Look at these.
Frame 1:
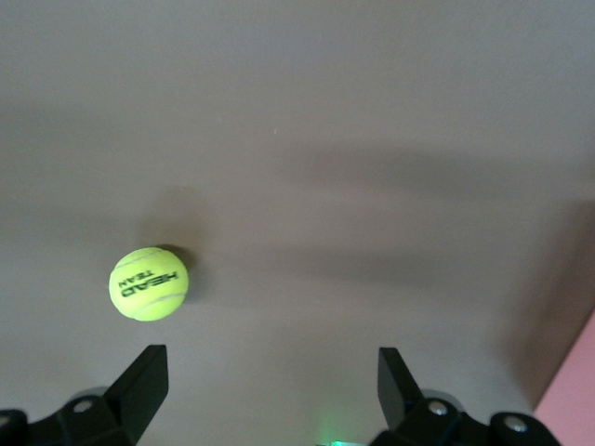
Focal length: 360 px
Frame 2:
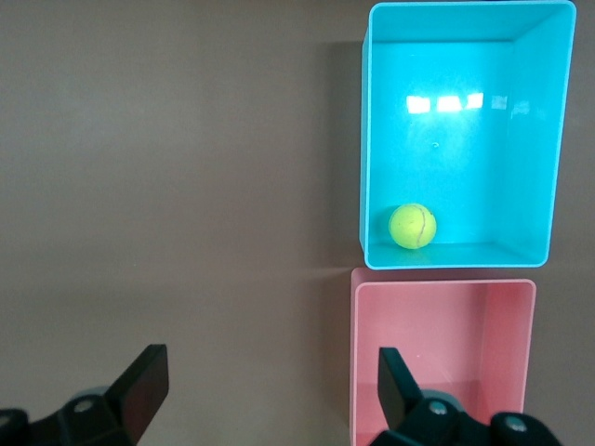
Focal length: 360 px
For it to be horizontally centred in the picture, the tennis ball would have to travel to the left.
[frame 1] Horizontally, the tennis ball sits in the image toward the left.
